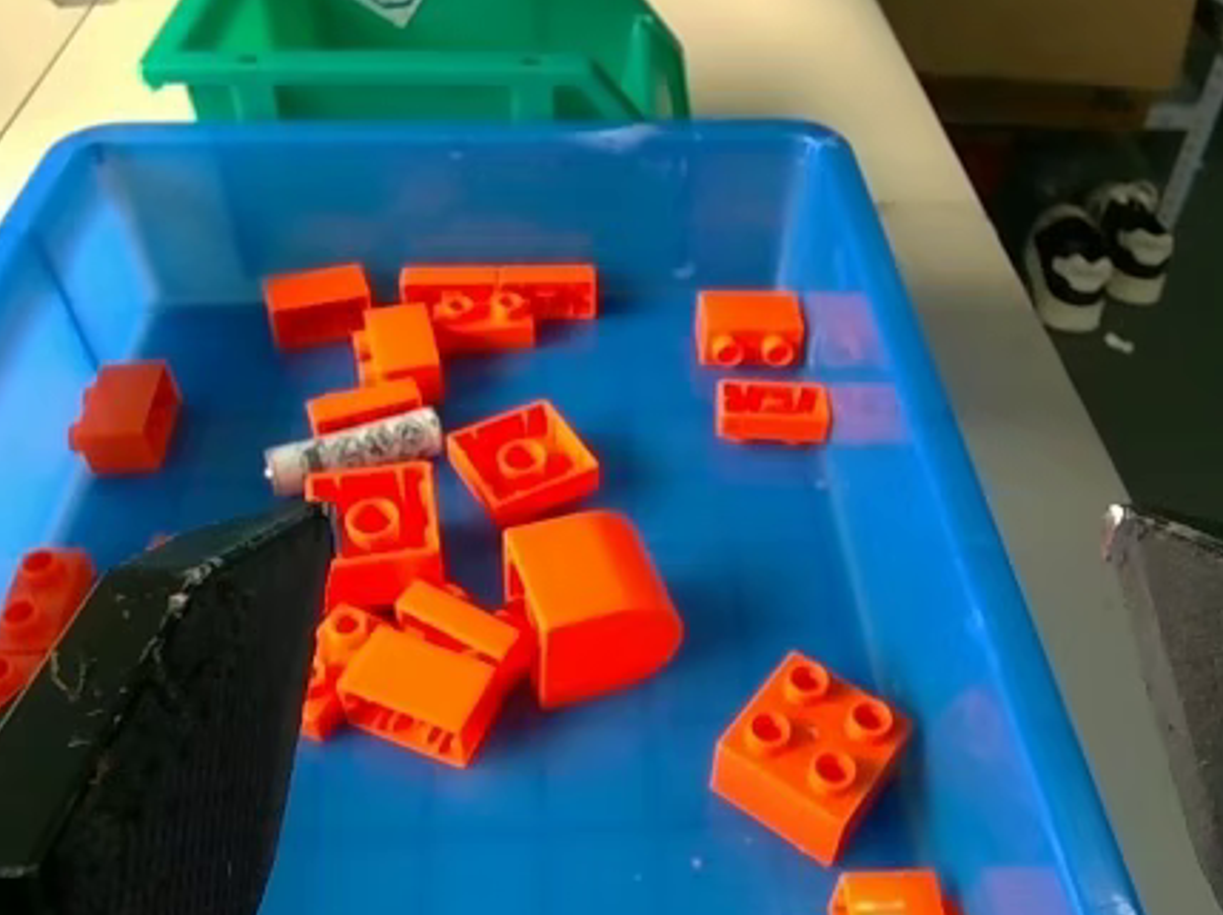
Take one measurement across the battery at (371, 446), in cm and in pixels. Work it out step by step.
True size ≈ 4.5 cm
Opposite edges: (266, 475), (439, 429)
Size in pixels = sqrt((439 - 266)^2 + (475 - 429)^2) = 179 px
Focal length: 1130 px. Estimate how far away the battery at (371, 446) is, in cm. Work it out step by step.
Depth = focal length * true size / size in pixels = 1130 * 4.5 / 179 = 28.4 cm
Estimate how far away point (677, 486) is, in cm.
29.9
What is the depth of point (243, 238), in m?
0.34
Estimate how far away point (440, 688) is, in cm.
23.5
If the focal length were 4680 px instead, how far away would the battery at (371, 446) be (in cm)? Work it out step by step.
Depth = focal length * true size / size in pixels = 4680 * 4.5 / 179 = 117.7 cm
